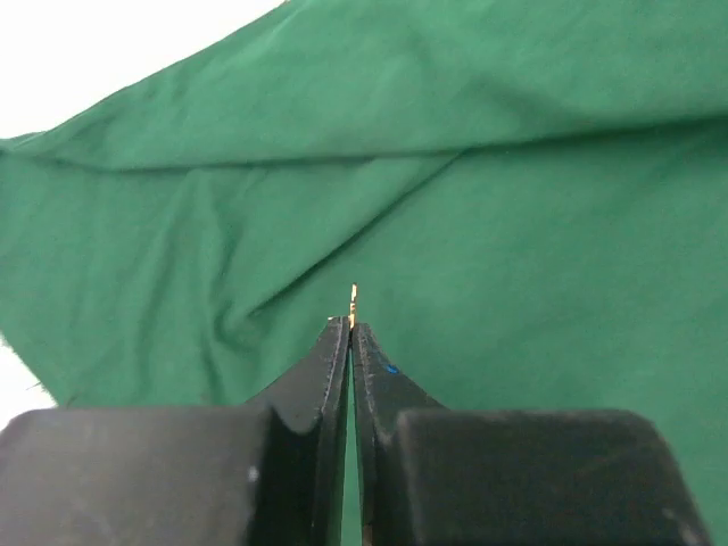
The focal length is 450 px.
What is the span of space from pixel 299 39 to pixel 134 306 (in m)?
0.16

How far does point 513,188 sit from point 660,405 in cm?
10.7

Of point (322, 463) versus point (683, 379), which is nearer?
point (322, 463)

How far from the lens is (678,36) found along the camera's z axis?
13.0 centimetres

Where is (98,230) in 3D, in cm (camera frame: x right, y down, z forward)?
(-14.5, -2.6, 25.0)

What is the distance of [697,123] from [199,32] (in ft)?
0.73

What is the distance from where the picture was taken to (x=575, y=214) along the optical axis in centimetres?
18.1

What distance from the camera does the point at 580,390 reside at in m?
0.19

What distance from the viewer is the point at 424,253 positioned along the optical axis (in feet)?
0.65

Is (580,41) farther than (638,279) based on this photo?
No

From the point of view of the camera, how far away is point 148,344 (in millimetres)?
245

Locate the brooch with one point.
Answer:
(353,298)

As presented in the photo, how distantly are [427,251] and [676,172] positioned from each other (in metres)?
0.10

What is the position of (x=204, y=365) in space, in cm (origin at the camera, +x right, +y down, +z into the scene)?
(-7.9, 4.6, 23.3)

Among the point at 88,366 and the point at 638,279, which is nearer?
the point at 638,279

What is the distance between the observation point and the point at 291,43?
0.19 m

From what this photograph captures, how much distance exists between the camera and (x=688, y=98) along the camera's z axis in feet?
0.44

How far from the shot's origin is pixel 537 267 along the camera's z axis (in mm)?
188
